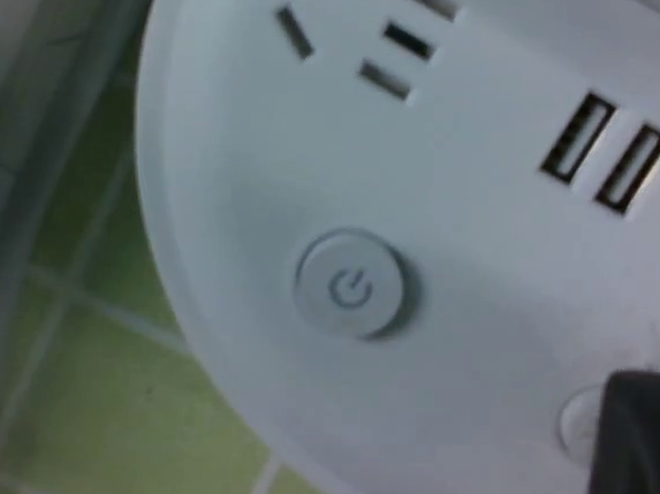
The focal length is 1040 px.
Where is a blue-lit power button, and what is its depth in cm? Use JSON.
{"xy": [347, 283], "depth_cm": 14.9}
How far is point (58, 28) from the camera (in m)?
0.162
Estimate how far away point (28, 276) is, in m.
0.188
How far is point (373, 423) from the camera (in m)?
0.156
